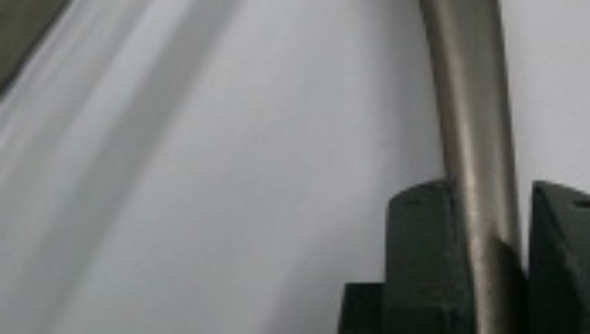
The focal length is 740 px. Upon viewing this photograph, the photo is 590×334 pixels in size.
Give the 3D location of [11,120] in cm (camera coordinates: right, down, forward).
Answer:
(-5.1, -0.8, 14.8)

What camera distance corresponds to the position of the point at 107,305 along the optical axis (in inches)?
5.07

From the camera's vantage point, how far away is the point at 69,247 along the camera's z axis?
13.5 cm

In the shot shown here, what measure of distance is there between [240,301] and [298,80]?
4.7 centimetres

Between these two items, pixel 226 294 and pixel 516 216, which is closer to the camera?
pixel 516 216

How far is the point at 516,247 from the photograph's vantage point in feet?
0.325

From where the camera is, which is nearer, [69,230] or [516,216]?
[516,216]

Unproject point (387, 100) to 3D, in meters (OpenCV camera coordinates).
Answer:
(0.018, -0.013, 0.146)

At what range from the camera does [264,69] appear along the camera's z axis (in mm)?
151

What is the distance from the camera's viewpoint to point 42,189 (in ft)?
0.462

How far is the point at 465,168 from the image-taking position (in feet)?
0.346

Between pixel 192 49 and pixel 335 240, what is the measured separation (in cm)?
5.1

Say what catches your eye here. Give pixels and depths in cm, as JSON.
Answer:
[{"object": "handle", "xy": [465, 59], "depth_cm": 11.6}]

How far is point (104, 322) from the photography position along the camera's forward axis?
12.7cm

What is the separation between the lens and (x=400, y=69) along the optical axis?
150 mm

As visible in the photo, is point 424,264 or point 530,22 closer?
point 424,264

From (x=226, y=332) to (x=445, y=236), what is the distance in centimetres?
5.2

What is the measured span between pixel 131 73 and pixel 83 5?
0.80 inches
